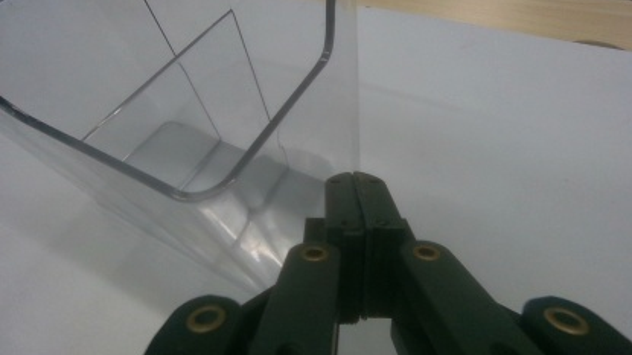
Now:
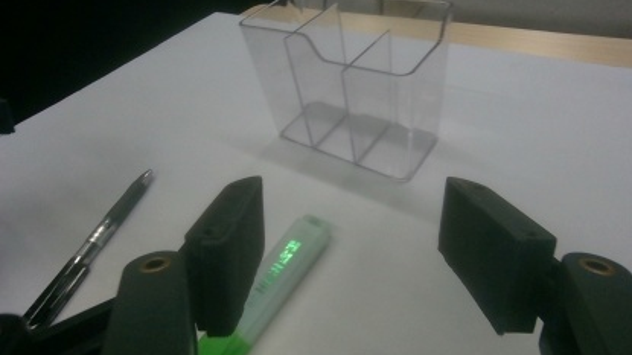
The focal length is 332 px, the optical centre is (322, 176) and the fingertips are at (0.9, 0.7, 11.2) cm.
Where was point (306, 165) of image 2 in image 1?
[131, 265]
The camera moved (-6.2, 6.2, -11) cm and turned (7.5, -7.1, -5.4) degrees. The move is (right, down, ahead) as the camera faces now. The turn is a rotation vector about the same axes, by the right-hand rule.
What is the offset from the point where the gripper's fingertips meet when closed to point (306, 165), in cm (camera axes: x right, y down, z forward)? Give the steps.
Match in image 1: (131, 265)
Lens distortion: small
Corrected for the turn = (131, 265) rotated by (-7.5, 7.1, 5.4) degrees = (167, 290)
Shift in x = 167 - 306 = -139 px
Pixels from centre = 167 - 322 = -155 px
Depth = (focal length * move right - pixels from centre * move ahead) / shift = (332 * (-6.2) - (-155) * (-11)) / (-139) = (-2058.4 - 1705) / (-139) = -3763.4 / (-139) = 27.1 cm
Right of the camera = (x - centre x) * depth / focal length = (306 - 322) * 27.1 / 332 = -1.3 cm
Down from the camera = (y - centre y) * depth / focal length = (165 - 176) * 27.1 / 332 = -0.9 cm
Offset = (right, down, depth) - fingertips = (-1.3, -0.9, 27.1) - (0.9, 0.7, 11.2) = (-2.2, -1.6, 15.9) cm
Is that point where the fingertips would close? no
